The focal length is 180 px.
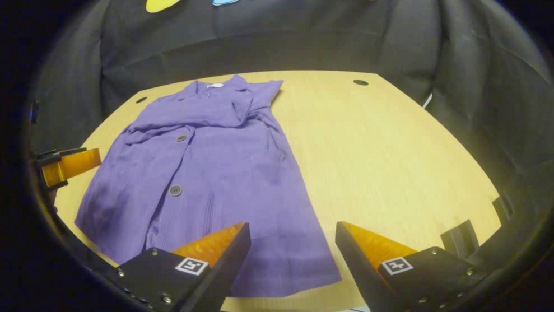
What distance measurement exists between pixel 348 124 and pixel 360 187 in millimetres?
168

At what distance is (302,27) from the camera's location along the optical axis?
467mm

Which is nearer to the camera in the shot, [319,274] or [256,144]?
[319,274]

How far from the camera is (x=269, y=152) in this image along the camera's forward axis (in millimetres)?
268

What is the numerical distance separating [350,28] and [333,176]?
62.5 cm

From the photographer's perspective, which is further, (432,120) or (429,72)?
(429,72)

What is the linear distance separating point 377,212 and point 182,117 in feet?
1.278

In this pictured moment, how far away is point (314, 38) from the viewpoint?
1.644 feet

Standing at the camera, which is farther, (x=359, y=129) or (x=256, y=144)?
(x=359, y=129)

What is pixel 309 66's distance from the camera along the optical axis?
593 millimetres

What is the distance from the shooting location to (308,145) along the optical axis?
0.979 ft

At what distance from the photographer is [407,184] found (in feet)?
0.719

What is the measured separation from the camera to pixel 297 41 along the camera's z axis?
515 mm

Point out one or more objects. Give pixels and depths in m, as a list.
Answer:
- wooden bench (385, 162): 0.256 m

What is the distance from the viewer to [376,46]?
19.64 inches

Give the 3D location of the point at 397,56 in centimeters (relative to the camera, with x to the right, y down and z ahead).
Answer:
(47.4, -44.6, 49.0)

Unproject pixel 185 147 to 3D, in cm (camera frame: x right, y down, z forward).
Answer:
(-16.2, -1.4, 28.9)

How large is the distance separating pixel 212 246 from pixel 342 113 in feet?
1.211
